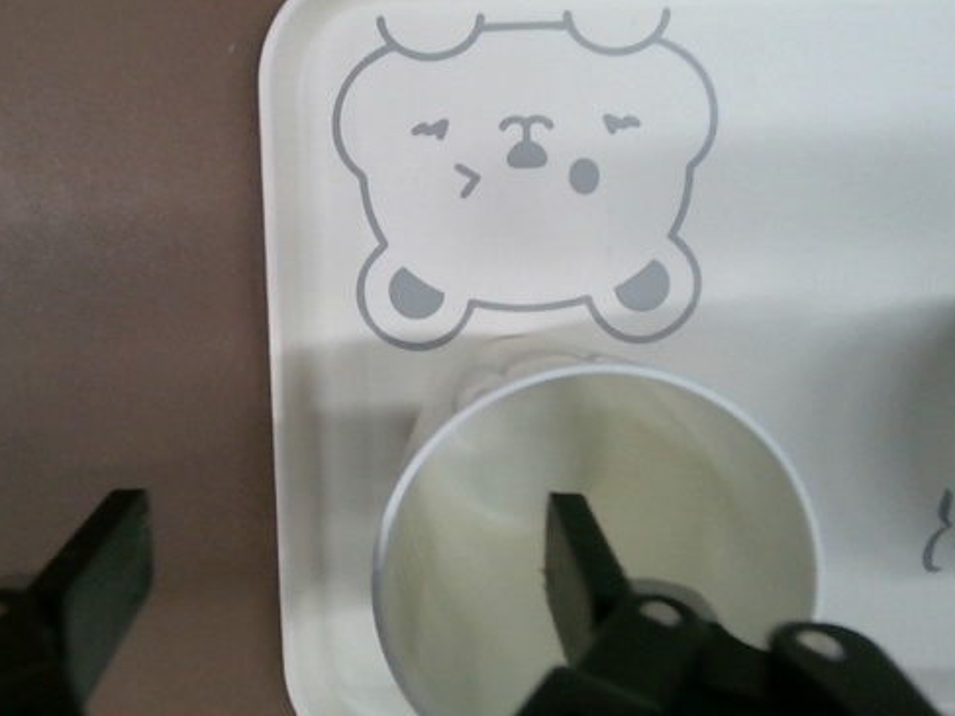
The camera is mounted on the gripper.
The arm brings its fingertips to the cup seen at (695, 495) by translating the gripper 0.077 m right, 0.008 m up and 0.005 m forward.
